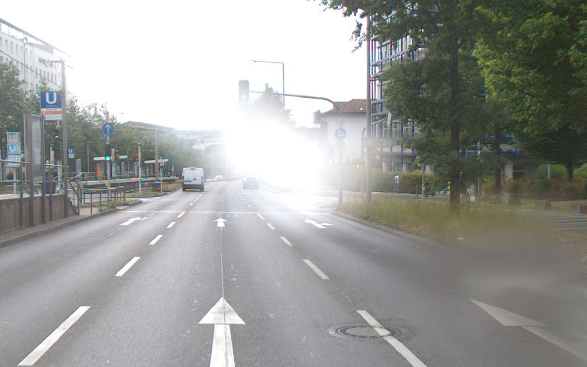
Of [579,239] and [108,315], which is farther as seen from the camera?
[579,239]

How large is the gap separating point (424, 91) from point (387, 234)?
394cm

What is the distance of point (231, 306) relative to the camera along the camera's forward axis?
30.9 feet

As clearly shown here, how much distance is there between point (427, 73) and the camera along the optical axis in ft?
67.9

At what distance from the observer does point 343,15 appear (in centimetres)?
2280

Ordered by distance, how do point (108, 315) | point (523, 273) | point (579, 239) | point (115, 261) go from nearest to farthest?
point (108, 315) < point (523, 273) < point (115, 261) < point (579, 239)

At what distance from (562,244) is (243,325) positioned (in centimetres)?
1039

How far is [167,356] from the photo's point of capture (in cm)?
666

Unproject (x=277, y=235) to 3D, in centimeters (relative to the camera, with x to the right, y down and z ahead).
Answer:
(-42, 129, 2092)

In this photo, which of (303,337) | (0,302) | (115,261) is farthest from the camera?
(115,261)

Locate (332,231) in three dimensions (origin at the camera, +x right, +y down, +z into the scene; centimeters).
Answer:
(109, 128, 2262)

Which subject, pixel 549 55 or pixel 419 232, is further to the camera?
pixel 549 55

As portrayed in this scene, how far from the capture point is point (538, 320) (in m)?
8.90

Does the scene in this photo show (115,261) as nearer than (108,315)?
No

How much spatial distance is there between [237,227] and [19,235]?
7119 mm

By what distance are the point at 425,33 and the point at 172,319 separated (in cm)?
1592

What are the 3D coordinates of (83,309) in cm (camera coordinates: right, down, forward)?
(-237, 136, 889)

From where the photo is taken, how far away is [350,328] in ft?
27.2

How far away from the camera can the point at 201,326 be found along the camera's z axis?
8.20 m

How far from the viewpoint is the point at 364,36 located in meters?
21.8

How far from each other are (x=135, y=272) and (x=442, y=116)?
37.9 feet

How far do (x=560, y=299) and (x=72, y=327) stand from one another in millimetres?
6235

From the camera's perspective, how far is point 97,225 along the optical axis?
23.1m
